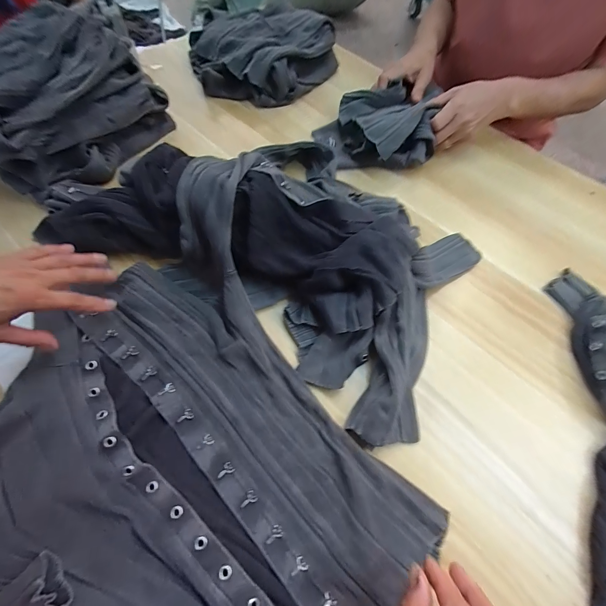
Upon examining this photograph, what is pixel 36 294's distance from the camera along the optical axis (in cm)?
30.0

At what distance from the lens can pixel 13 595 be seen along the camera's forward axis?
26.8 centimetres

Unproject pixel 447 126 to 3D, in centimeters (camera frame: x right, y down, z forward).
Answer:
(25.1, -30.8, 53.1)

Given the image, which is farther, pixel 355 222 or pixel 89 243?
pixel 89 243

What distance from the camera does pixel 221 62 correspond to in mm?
588

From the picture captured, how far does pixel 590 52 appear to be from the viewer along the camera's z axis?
1.859ft

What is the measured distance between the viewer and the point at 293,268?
391mm

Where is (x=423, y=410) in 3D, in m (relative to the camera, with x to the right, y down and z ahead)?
(0.147, 0.131, 0.372)

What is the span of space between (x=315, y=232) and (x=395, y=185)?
0.25 metres

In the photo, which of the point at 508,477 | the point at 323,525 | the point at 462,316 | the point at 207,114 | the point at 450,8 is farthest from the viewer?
the point at 450,8

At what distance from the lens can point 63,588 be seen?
0.27 meters

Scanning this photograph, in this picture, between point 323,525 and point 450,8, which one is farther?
point 450,8

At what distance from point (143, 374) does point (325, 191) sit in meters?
0.33

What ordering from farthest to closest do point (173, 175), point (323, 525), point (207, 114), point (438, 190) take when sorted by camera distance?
point (207, 114) → point (438, 190) → point (173, 175) → point (323, 525)

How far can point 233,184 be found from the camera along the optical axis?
0.37 meters

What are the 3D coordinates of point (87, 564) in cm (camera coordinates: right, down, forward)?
(-20.1, 24.4, 28.5)

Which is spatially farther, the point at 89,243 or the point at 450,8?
the point at 450,8

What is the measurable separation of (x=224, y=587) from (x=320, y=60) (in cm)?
86.7

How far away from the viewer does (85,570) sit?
11.15 inches

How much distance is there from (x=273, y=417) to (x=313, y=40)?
0.75 meters

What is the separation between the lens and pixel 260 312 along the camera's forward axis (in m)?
0.42

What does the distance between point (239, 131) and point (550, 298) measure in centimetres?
61.1

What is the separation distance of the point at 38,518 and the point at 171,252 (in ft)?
1.04
